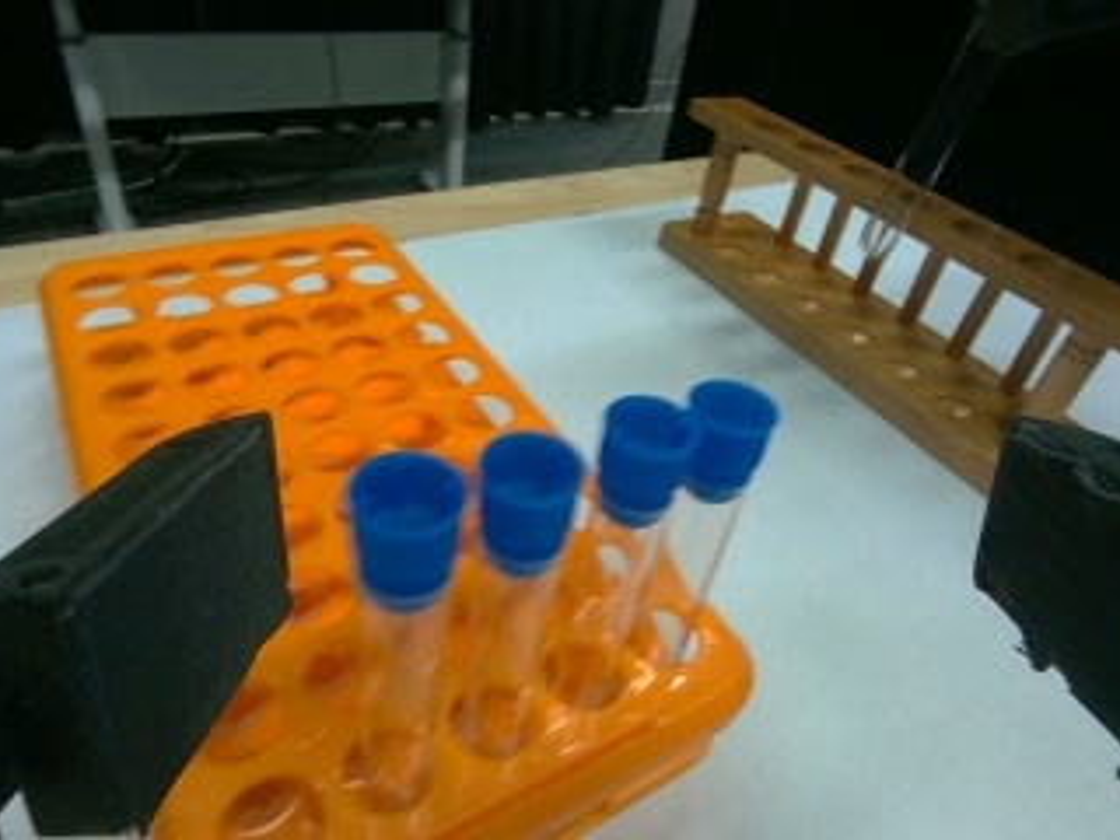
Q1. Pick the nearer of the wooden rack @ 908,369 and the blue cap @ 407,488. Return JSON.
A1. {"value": "blue cap"}

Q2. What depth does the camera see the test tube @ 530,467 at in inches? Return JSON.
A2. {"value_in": 4.6}

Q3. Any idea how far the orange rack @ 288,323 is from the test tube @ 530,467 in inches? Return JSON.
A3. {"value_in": 6.8}

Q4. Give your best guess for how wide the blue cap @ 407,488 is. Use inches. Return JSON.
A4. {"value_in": 0.5}

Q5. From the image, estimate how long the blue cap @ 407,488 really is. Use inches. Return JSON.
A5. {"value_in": 0.9}

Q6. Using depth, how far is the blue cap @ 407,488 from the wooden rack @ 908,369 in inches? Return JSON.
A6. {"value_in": 12.2}

